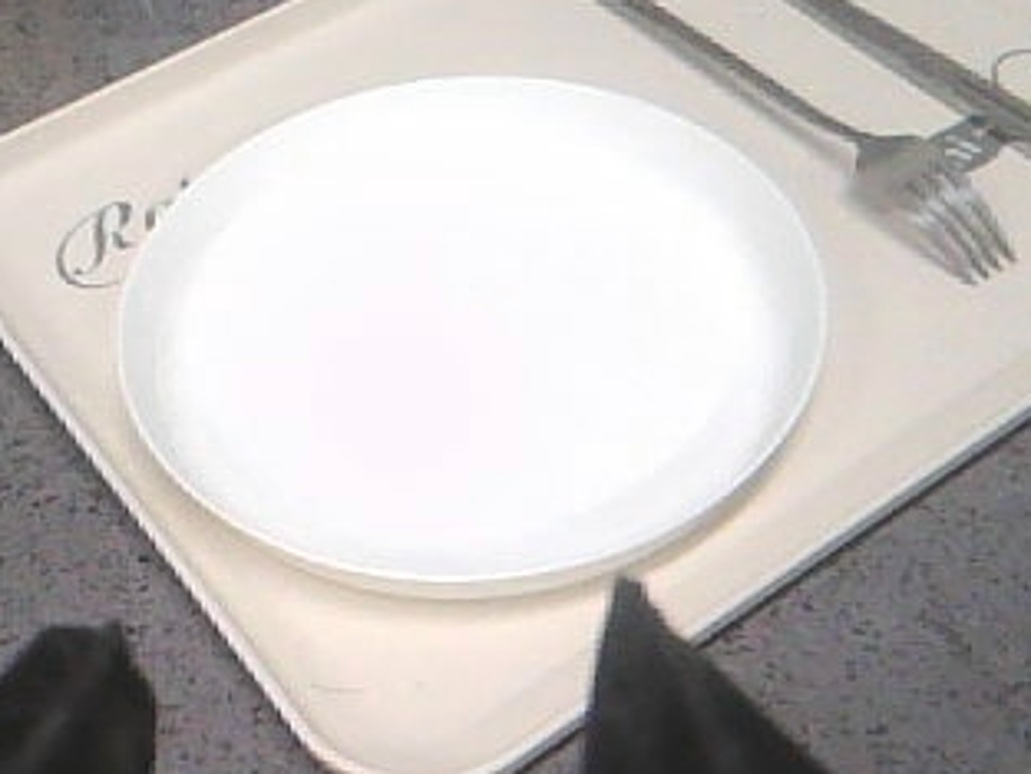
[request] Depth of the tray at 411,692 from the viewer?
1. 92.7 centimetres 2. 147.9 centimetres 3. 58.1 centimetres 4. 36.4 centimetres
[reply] 4
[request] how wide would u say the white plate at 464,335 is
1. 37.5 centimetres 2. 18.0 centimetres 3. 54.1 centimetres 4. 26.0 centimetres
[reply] 2
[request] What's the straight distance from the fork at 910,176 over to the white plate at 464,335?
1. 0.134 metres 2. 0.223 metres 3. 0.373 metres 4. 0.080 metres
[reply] 1
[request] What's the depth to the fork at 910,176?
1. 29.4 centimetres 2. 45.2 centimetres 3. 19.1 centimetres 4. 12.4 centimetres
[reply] 2
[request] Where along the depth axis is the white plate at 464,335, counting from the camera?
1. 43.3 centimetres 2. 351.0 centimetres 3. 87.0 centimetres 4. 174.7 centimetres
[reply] 1
